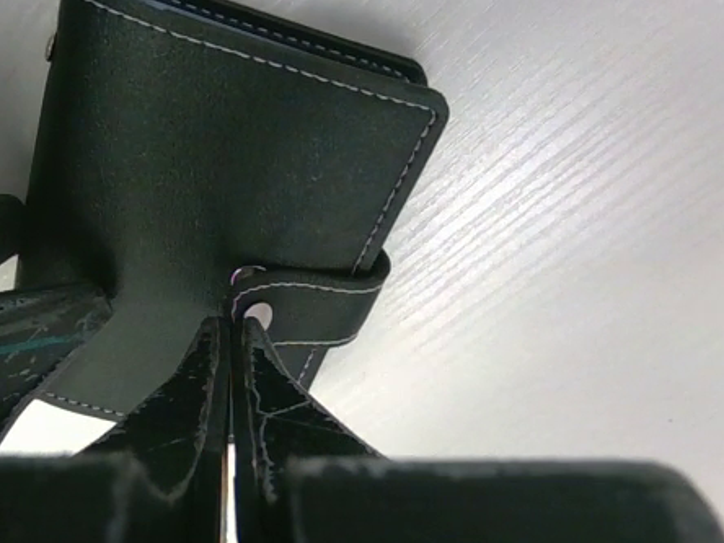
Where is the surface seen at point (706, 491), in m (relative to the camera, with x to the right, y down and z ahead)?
(0.104, 0.067, 0.239)

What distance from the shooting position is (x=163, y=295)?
154mm

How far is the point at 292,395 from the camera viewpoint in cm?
10.0

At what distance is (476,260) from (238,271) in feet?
0.20

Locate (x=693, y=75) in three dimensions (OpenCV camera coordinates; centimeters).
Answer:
(6.6, -4.0, 15.5)

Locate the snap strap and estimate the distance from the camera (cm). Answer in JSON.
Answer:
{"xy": [320, 307], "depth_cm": 15.7}

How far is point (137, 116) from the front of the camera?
13.0 centimetres

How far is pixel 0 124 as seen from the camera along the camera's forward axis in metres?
0.14

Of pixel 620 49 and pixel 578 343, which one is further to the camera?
pixel 578 343

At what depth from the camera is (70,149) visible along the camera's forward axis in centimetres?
13.4

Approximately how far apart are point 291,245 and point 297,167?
0.060 feet

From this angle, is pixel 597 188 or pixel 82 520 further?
pixel 597 188

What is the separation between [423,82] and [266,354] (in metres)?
0.06

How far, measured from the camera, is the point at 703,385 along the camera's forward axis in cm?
21.0

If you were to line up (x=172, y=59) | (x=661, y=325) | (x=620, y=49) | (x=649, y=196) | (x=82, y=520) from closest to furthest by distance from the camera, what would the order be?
(x=82, y=520), (x=172, y=59), (x=620, y=49), (x=649, y=196), (x=661, y=325)

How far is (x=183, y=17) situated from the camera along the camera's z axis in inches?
4.76

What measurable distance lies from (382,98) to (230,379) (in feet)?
0.20

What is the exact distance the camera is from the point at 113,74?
12.5 cm
